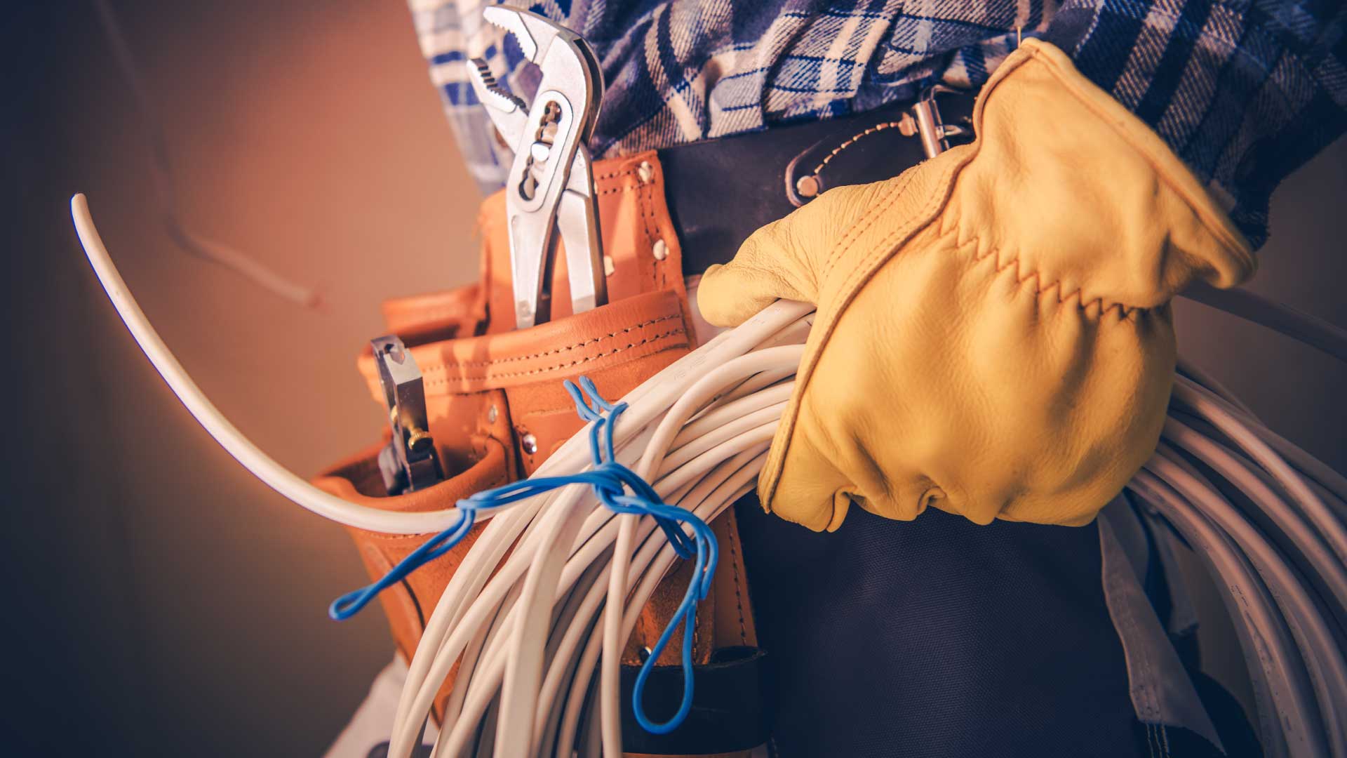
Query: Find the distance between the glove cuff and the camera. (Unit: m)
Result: Approximately 0.249 m.
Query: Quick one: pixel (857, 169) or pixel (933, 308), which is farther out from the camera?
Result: Pixel (857, 169).
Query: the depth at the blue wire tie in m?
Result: Approximately 0.286 m.
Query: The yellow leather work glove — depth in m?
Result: Approximately 0.271 m.
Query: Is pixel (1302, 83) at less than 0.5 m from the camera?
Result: Yes.
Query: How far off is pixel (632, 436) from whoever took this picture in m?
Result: Approximately 0.332 m.
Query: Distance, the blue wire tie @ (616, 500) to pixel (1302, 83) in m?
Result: Approximately 0.362 m.
